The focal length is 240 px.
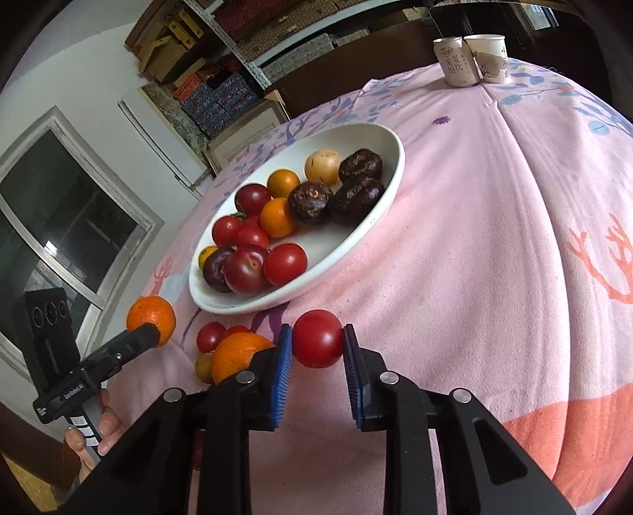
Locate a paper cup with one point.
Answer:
(488,58)

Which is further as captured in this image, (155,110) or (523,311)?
(155,110)

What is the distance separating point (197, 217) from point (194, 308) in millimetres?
291

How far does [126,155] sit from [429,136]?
1.542 m

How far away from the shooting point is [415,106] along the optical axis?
0.287 meters

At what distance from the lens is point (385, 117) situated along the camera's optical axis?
312 millimetres

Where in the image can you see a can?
[455,61]

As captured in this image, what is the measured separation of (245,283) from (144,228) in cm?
142.6

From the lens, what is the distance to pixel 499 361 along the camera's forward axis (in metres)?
0.085

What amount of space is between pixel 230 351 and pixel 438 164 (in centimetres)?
22.4

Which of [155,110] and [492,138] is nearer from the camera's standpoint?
[492,138]

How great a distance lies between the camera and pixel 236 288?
182 millimetres

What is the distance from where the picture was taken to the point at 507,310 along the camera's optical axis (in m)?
0.095

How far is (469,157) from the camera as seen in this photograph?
0.561ft

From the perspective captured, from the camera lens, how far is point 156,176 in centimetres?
115.5

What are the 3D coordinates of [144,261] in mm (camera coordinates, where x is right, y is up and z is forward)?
(-943, 46, 1074)

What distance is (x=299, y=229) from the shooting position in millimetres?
224

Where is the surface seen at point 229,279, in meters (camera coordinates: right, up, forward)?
(-0.070, -0.007, 0.182)

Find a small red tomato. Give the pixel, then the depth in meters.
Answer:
(210,336), 0.181 meters
